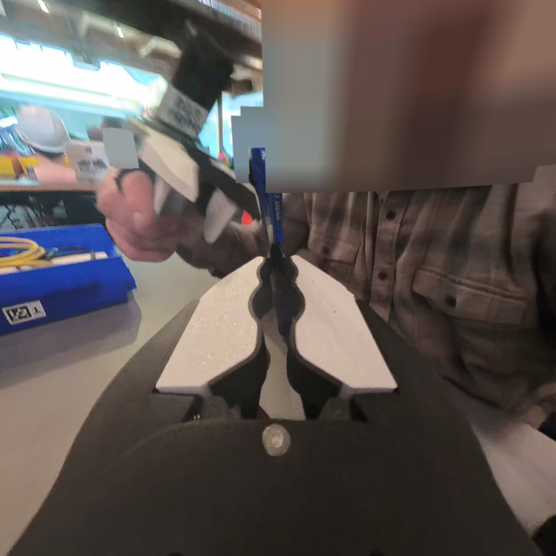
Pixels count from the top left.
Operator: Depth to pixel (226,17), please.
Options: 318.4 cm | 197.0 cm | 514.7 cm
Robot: 318.4 cm
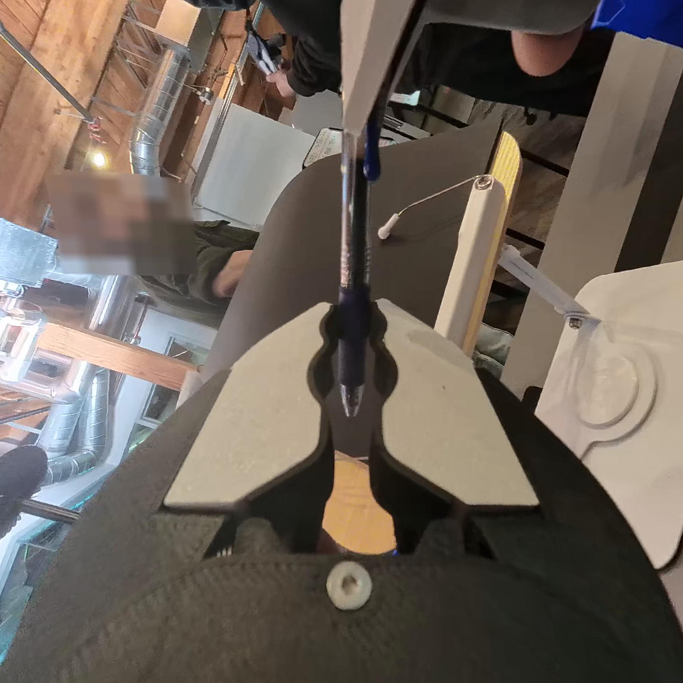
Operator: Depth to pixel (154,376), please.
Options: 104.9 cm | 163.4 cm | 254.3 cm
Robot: 254.3 cm
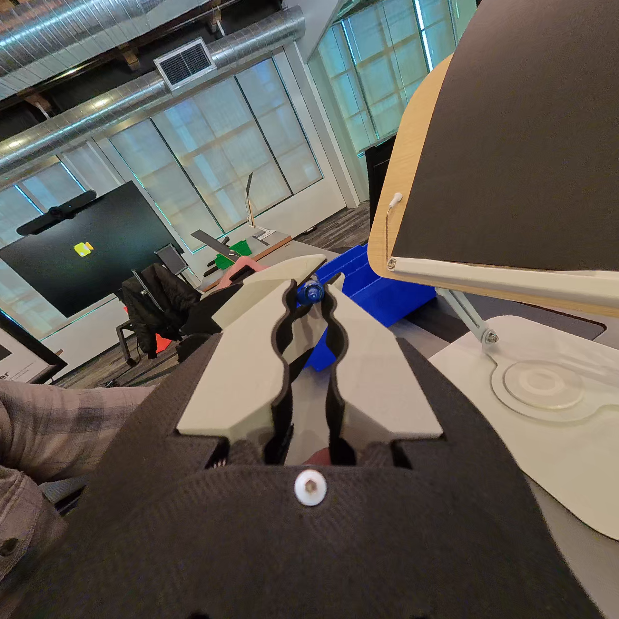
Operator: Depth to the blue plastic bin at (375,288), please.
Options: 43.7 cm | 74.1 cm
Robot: 43.7 cm
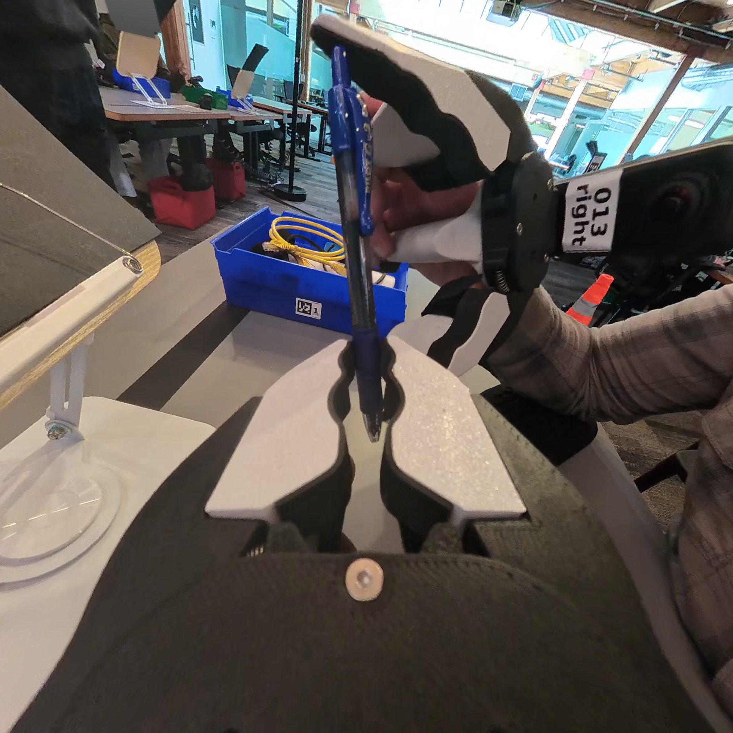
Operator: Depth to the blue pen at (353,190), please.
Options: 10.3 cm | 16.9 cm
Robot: 10.3 cm
